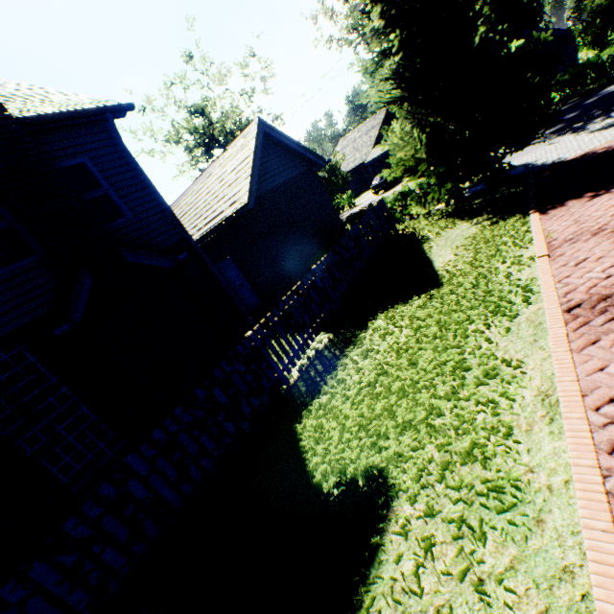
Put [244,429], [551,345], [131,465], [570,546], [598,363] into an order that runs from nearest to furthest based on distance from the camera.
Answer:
[570,546], [598,363], [551,345], [131,465], [244,429]

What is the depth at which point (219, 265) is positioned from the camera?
12.5 metres

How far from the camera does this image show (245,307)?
43.9 ft

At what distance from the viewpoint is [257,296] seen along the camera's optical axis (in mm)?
12500

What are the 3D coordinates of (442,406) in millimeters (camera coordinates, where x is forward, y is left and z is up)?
(3742, -1655, -1210)

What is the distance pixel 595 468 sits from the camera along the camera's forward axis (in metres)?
2.47

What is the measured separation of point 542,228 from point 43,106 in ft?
38.2

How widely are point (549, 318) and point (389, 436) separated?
273 centimetres

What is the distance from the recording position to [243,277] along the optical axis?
12.2 m

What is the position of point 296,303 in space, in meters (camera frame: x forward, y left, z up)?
(6.88, 0.23, 0.08)

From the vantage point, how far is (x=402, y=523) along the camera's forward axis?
2.84 metres

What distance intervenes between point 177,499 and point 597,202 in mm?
9785

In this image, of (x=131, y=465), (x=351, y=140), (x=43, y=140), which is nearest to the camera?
(x=131, y=465)

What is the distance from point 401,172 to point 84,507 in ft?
45.1

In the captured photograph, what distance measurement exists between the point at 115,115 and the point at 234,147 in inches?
186

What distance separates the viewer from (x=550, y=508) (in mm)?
2502

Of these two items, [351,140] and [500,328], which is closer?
[500,328]

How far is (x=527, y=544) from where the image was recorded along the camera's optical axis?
238cm

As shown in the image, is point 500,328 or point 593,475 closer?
point 593,475

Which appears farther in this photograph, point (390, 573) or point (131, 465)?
point (131, 465)

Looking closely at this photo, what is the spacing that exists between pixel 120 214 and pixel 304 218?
6.74 metres

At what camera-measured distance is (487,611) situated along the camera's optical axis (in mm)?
2166

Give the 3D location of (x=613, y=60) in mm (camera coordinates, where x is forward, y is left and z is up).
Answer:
(20000, -19969, 16031)
